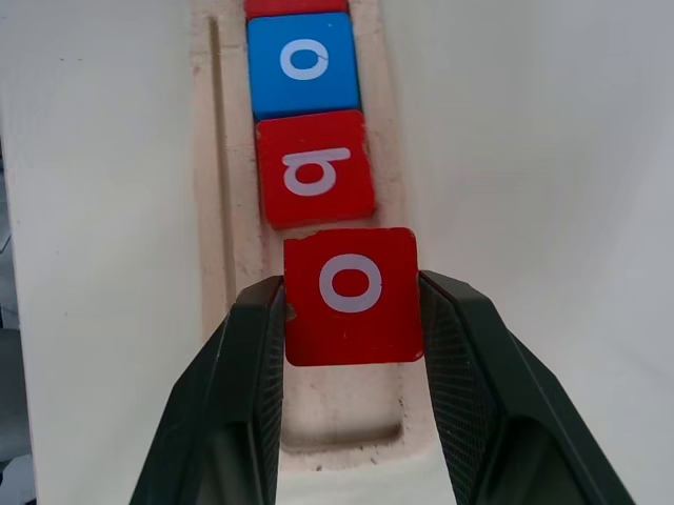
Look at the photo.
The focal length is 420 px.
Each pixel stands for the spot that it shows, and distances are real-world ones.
1. For the log: distance between the spot at pixel (46, 244) and the spot at pixel (361, 43)? Round it. Spell it out.
twelve centimetres
2. Tell me the distance from the camera to the spot at pixel (236, 210). Round it. Spell it out.
twelve centimetres
3. Can you estimate how far the spot at pixel (339, 24) is from the spot at pixel (432, 99)? Round it. Spell it out.
four centimetres
4. Estimate the distance from the camera to the spot at pixel (241, 330). Round it. Spell it out.
seven centimetres
5. I want to know how far the spot at pixel (46, 244) is from the camera. Round it. Spell it out.
thirteen centimetres
